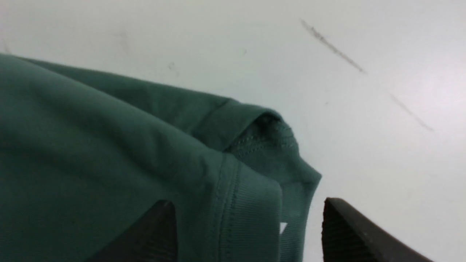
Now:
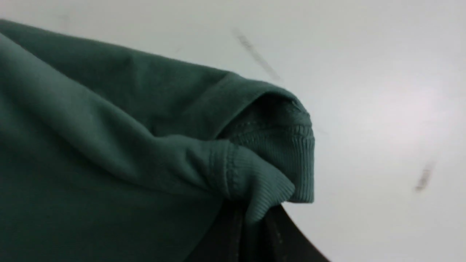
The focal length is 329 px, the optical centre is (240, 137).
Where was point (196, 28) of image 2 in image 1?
[263, 27]
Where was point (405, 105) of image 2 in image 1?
out of view
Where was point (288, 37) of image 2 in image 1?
[369, 23]
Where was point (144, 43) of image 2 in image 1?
[209, 51]
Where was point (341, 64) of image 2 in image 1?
[436, 46]
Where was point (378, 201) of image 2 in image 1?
out of view
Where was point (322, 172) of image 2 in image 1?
[422, 175]
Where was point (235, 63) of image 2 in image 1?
[310, 60]
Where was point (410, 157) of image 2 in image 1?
out of view
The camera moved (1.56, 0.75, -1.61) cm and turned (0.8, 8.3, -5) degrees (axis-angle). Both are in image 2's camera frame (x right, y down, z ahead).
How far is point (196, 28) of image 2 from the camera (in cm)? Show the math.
Match in image 1: (263, 27)
Lens distortion: small
With the camera's turn undone = (263, 27) rotated by (-0.8, -8.3, 5) degrees = (225, 33)
Disparity in x = 225 − 196 = 29 px
Pixels from centre = 225 − 240 = -15 px
Depth = (focal length × move right − pixels from centre × move ahead) / disparity = (329 × 1.56 − (-15) × (-1.61)) / 29 = (513.24 − 24.15) / 29 = 489.09 / 29 = 16.9 cm
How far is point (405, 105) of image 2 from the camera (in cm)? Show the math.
Match in image 1: out of view, so can't triangulate
Estimated depth ≈ 19.0 cm
